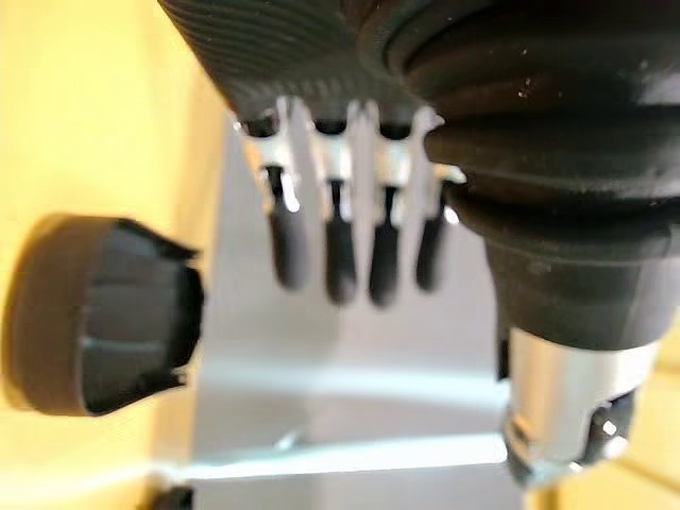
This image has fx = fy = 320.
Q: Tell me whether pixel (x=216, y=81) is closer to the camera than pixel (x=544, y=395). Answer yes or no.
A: no
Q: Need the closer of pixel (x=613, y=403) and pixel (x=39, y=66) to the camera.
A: For pixel (x=613, y=403) versus pixel (x=39, y=66), closer to the camera is pixel (x=613, y=403).
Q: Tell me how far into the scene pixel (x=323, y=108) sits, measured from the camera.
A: The distance between the lens and pixel (x=323, y=108) is 0.097 m.
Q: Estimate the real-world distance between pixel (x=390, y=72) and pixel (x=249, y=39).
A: From pixel (x=390, y=72) to pixel (x=249, y=39) it is 0.033 m.
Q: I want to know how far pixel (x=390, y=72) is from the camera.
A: In camera coordinates, pixel (x=390, y=72) has a depth of 0.070 m.
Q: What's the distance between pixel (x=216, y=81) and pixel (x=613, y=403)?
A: The estimated distance from pixel (x=613, y=403) to pixel (x=216, y=81) is 0.117 m.
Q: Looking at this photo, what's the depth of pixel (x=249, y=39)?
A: From the lens, pixel (x=249, y=39) is about 0.073 m away.
